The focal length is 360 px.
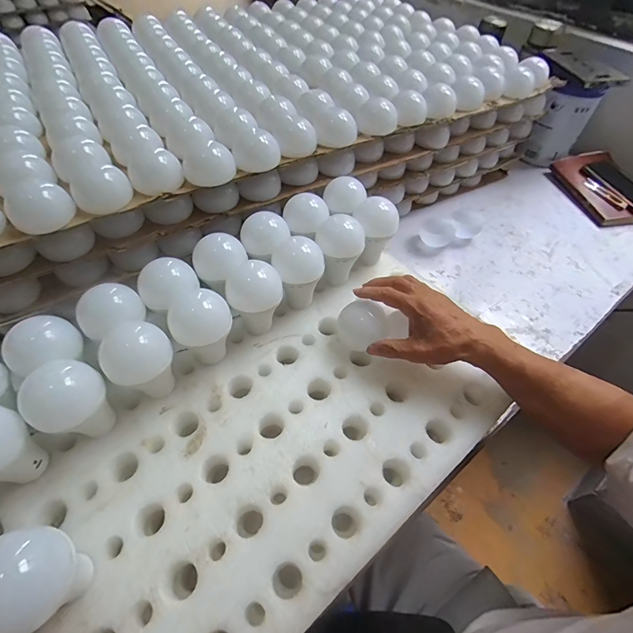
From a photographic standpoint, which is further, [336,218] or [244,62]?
[244,62]

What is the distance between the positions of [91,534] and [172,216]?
383mm

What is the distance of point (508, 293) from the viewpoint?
635mm

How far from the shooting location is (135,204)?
45.3 cm

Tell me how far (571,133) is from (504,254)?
0.411 metres

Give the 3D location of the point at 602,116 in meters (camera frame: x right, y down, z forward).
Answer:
(0.664, -0.465, 0.843)

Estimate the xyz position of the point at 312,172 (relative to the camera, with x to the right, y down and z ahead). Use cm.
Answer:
(-0.6, -22.7, 57.1)

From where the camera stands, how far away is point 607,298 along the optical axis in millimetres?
638

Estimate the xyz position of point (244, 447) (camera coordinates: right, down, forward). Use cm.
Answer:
(-7.6, 13.9, 38.4)

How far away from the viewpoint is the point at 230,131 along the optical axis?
1.703 feet

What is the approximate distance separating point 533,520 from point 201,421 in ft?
3.819

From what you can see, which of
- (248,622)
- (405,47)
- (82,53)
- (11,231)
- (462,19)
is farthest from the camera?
(462,19)

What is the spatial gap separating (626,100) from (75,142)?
1088 millimetres

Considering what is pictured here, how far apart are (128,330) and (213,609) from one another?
0.259m

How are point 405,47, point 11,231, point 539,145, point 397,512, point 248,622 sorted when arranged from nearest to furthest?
point 248,622 < point 397,512 < point 11,231 < point 405,47 < point 539,145

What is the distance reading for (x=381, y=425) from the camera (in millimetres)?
404

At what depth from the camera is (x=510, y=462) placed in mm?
1187

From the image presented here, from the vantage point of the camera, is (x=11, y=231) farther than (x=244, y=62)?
No

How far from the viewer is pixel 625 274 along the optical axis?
678mm

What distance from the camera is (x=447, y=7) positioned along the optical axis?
1018 mm

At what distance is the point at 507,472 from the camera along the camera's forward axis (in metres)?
1.174

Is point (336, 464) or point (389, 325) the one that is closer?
point (336, 464)

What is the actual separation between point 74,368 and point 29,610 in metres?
0.184
